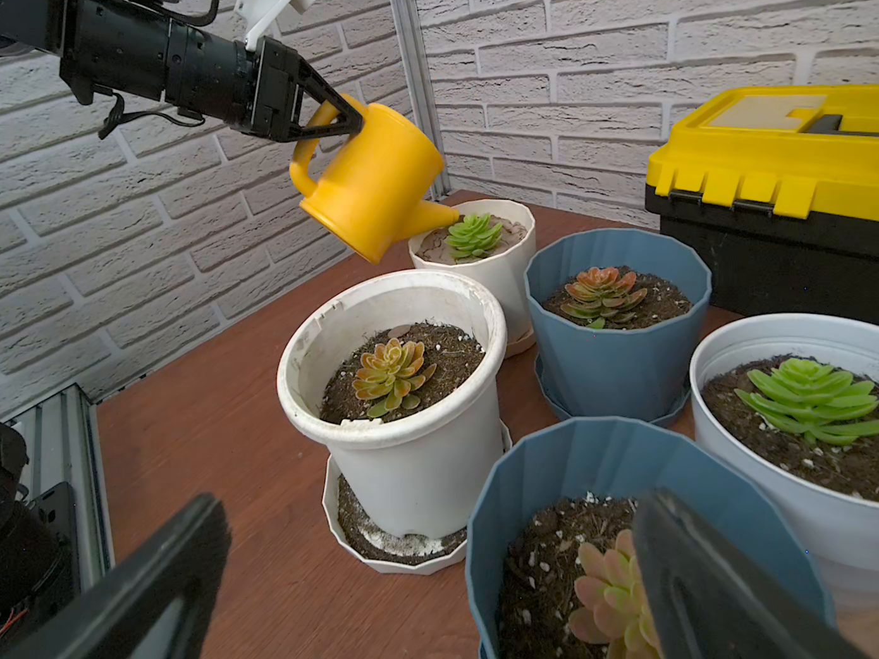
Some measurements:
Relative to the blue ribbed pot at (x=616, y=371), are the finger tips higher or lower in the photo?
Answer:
In the photo, the finger tips appear lower than the blue ribbed pot at (x=616, y=371).
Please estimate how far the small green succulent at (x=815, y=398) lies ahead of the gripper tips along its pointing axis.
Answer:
I'd say 11.9 cm.
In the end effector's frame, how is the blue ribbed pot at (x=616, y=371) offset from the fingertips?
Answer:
It's 13.2 cm to the right, 11.0 cm down and 18.7 cm forward.
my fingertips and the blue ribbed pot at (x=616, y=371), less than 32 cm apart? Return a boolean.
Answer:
true
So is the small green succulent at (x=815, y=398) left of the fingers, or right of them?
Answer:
For the small green succulent at (x=815, y=398), it's right.
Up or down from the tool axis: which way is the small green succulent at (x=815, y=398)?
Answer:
The gripper should go down.
